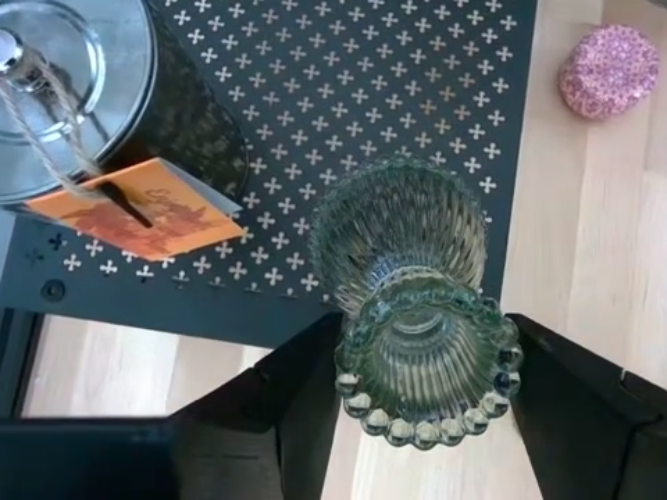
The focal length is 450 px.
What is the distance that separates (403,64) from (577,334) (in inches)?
9.33

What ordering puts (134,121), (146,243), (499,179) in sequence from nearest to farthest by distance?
(134,121), (146,243), (499,179)

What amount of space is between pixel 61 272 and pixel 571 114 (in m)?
0.350

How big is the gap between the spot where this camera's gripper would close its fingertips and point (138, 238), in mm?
91

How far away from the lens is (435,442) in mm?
92

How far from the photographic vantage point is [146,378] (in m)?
0.336

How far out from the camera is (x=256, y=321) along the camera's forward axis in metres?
0.199

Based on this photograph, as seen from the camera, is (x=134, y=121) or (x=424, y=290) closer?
(x=424, y=290)

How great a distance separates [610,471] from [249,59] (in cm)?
21.1

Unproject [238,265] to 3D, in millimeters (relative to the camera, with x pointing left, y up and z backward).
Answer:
(41, -7, -203)

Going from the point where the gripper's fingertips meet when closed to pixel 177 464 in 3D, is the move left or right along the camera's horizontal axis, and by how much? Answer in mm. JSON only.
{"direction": "left", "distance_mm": 34}

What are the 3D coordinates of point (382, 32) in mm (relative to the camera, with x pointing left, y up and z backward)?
(-24, 103, -211)

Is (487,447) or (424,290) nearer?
(424,290)

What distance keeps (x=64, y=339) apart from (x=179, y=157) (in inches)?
10.40

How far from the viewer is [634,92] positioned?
0.965 ft

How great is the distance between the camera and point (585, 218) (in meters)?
0.325

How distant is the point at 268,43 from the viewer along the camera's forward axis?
0.214 metres

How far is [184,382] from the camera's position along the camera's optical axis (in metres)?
0.334

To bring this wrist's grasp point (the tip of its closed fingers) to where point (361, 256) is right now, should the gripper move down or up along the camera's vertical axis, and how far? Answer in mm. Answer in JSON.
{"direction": "up", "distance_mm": 18}

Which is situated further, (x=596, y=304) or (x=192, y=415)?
(x=596, y=304)

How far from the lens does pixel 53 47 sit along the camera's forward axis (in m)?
0.126

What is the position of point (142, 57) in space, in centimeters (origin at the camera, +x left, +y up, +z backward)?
(4.9, 5.0, -12.1)

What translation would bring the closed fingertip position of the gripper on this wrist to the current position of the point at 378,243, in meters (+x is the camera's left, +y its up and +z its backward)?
(0.008, 0.022, -0.023)

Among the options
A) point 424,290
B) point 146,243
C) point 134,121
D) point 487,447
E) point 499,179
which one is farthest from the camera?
point 487,447

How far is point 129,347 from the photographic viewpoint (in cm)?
33.9

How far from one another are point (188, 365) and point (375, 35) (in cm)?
25.5

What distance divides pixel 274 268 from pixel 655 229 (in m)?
0.299
